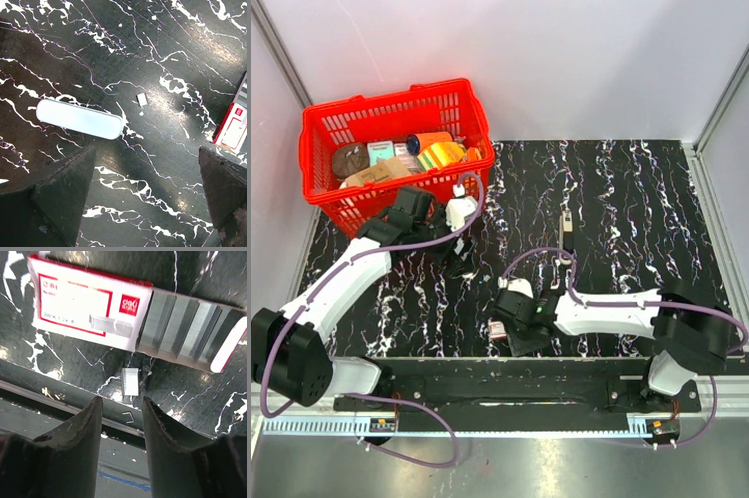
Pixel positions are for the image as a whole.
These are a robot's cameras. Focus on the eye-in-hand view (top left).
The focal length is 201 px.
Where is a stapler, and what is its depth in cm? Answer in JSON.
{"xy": [79, 119], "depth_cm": 23.5}
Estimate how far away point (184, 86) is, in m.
0.293
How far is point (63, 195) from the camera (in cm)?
9.5
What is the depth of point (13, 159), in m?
0.273
